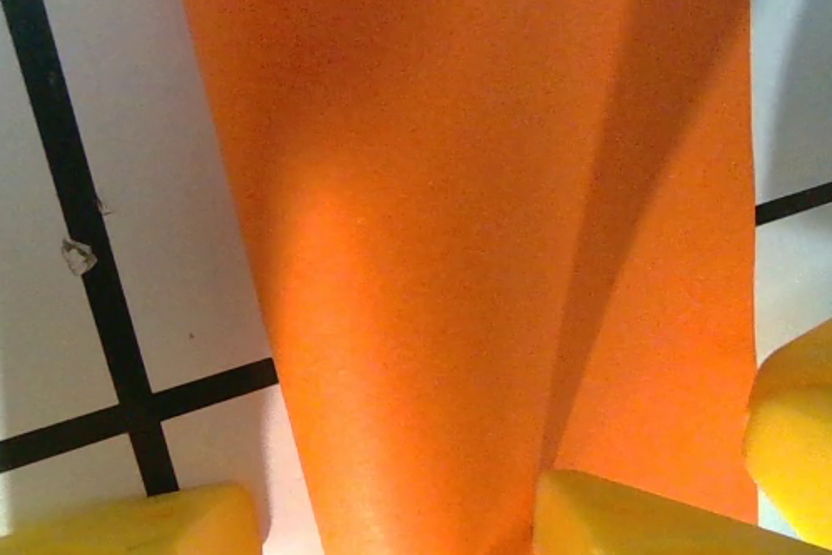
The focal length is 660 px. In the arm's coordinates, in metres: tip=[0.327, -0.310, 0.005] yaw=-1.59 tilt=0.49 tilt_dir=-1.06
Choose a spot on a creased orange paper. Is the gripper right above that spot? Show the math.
Creased orange paper: at (476, 62)
Going straight down, the gripper lands at: (381, 500)
Gap right in the picture ≈ 0.013 m
Gap up in the picture ≈ 0.060 m
Picture right, in the arm's axes = (cos(yaw), sin(yaw)) = (cos(-1.59), sin(-1.59)) = (-0.019, -1.000)
Picture up, in the arm's axes = (-sin(yaw), cos(yaw)) = (1.000, -0.019)
Move = gap right × picture right + gap up × picture up = 0.013 × (-0.019, -1.000) + 0.060 × (1.000, -0.019) = (0.060, -0.014) m
Goal = tip + move = (0.327, -0.310) + (0.060, -0.014) = (0.387, -0.324) m
Distance to move = √(0.060² + (-0.014)²) = 0.062 m
Lined up (within 0.02 m)? 0.062 ≥ 0.02, so no
